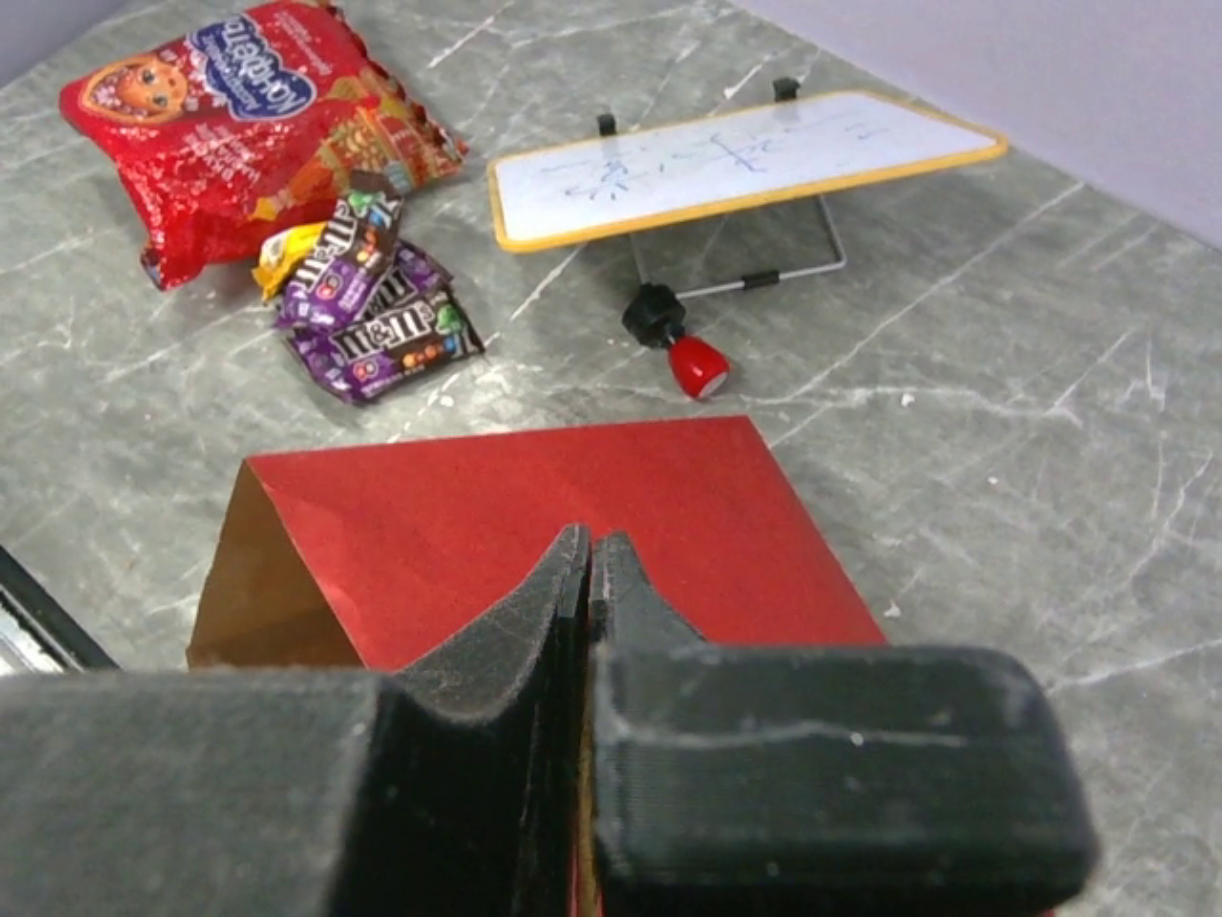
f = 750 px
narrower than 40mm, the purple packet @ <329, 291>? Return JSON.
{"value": false}
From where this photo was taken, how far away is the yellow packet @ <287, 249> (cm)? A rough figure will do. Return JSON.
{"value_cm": 52}
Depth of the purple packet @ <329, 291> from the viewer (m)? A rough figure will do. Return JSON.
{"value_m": 0.50}
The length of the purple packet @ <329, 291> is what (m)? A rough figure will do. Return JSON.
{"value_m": 0.11}
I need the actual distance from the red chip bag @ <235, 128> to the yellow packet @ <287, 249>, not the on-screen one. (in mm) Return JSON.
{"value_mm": 95}
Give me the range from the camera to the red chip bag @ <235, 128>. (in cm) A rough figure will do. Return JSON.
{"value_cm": 52}
